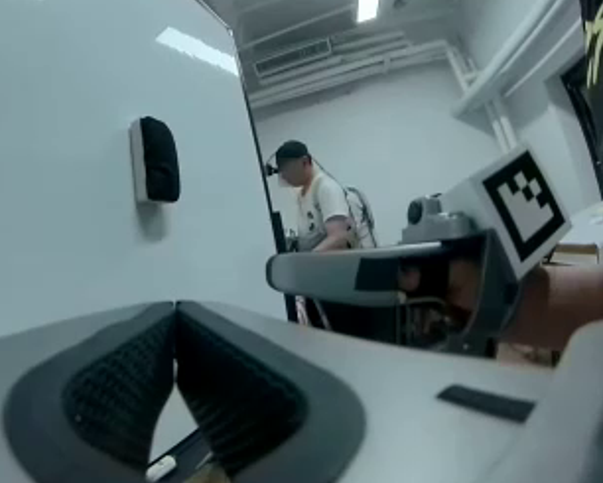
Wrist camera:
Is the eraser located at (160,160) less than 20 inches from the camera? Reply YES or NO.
YES.

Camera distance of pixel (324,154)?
151.1 inches.

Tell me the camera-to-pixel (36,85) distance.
7.1 inches.

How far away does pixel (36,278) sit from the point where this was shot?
7.3 inches.

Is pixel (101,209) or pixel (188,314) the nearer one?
Pixel (188,314).

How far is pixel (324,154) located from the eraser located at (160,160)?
144.9 inches.

